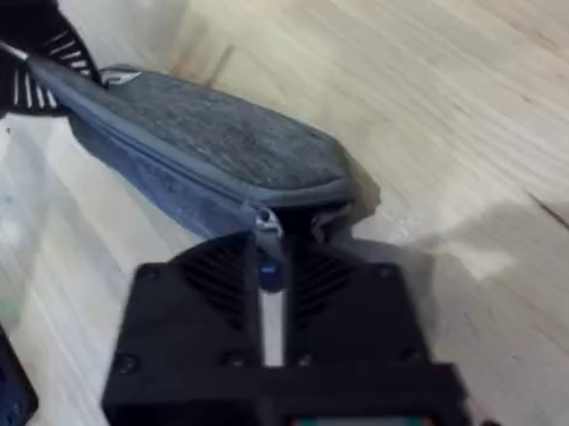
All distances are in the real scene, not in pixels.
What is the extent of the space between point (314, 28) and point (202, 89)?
8.0cm

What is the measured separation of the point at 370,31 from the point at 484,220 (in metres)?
0.126

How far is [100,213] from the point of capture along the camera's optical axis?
34.6cm

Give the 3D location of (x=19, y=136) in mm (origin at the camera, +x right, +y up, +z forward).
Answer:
(-248, 72, 395)

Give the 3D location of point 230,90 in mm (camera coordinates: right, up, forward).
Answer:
(-37, 85, 296)

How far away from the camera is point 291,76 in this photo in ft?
0.907

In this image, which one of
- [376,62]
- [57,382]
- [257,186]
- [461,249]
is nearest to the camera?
[257,186]

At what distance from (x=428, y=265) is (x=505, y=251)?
0.038 meters

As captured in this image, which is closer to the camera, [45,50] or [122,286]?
[45,50]

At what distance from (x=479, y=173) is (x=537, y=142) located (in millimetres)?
29

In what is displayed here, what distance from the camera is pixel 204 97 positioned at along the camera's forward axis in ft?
0.816

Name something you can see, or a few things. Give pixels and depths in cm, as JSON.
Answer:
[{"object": "bag", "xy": [213, 135], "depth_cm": 22.1}]

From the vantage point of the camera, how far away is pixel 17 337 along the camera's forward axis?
387 mm

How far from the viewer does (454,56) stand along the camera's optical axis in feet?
0.772

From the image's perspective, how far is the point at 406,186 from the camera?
0.801ft

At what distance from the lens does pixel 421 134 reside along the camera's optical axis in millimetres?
241

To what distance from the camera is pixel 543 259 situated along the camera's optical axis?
0.215 meters

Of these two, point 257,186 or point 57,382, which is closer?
point 257,186
